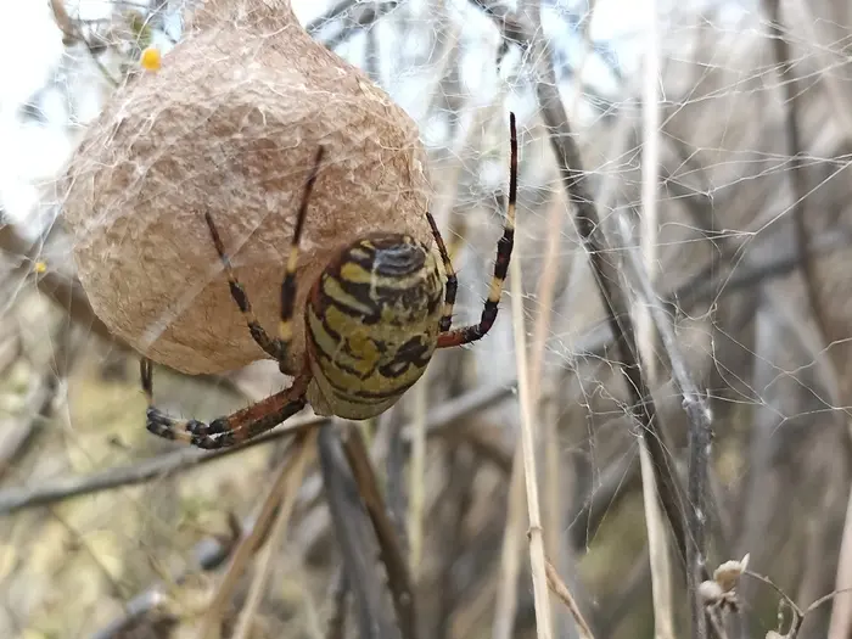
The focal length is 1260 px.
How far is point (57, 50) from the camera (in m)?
0.10
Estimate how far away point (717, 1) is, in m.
0.11
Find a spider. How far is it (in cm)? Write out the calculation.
Location: (352, 325)
Opposite edges: (169, 438), (513, 223)
Apparent size = √((513 - 169)² + (438 - 223)²) = 406 px
True size ≈ 2.8 cm
Depth = focal length · true size / apparent size = 1260 · 2.8 / 406 = 8.7 cm
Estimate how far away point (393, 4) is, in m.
0.10
